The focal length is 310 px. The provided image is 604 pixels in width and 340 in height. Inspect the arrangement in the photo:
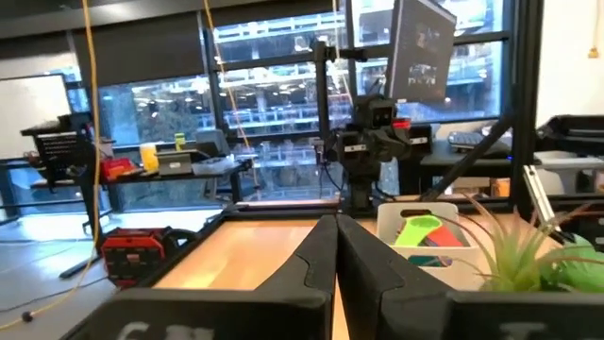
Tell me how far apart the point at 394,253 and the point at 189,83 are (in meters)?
3.811

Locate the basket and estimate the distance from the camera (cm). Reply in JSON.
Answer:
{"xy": [389, 219], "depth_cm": 59.2}

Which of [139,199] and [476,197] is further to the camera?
[139,199]

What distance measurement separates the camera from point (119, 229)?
2222 millimetres

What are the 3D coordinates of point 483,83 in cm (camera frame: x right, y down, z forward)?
(190.5, -95.3, 322.6)

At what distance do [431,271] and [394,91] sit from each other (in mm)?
722

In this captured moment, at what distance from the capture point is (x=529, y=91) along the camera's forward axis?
64.0 cm

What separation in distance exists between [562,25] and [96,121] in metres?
3.682

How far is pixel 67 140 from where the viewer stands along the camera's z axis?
6.769 feet

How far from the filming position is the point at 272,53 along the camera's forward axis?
3.384 m

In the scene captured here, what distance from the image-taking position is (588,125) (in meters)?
0.759

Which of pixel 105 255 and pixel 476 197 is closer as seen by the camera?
pixel 476 197

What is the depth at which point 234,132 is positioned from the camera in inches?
140.53

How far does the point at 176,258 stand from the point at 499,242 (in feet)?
1.840

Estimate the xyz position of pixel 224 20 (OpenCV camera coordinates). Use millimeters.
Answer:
(-883, -1669, 3318)

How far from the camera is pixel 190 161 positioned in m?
2.070

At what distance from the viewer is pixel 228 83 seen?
3.471 meters
